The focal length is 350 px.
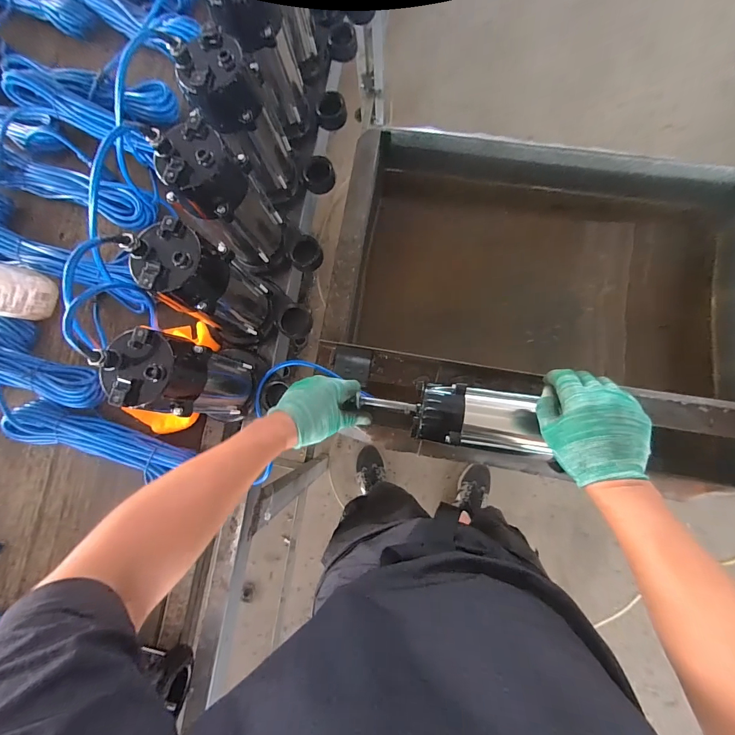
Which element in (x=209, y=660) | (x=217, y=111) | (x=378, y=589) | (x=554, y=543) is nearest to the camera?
(x=378, y=589)

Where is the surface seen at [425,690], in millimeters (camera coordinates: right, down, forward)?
(36, 200, 219)

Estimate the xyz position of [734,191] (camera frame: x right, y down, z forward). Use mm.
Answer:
(689, -330, 663)

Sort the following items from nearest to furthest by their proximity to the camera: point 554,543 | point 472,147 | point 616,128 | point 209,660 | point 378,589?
point 378,589
point 209,660
point 472,147
point 554,543
point 616,128

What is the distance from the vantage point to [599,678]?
23.9 cm

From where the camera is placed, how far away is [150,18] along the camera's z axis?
0.640m

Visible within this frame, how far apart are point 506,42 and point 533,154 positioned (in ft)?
4.337

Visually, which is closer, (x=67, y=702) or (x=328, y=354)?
(x=67, y=702)

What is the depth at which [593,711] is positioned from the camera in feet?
0.714

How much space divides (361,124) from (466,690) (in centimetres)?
174.3

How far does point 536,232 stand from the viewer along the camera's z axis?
749 mm

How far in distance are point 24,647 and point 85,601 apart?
3.7cm

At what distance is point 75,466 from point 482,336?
828 mm

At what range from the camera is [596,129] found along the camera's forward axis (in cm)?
141.8

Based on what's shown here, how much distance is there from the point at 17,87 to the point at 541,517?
1721 mm

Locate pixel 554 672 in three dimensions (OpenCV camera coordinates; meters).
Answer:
(0.129, 0.210, 0.243)

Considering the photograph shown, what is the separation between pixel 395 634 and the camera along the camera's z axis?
10.62 inches

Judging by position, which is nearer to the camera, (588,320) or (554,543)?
(588,320)

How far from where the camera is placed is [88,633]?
0.232 metres

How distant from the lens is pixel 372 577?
0.333m

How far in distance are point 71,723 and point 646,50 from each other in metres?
2.419

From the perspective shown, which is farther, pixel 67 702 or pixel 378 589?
pixel 378 589

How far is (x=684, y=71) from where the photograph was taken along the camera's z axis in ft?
4.616
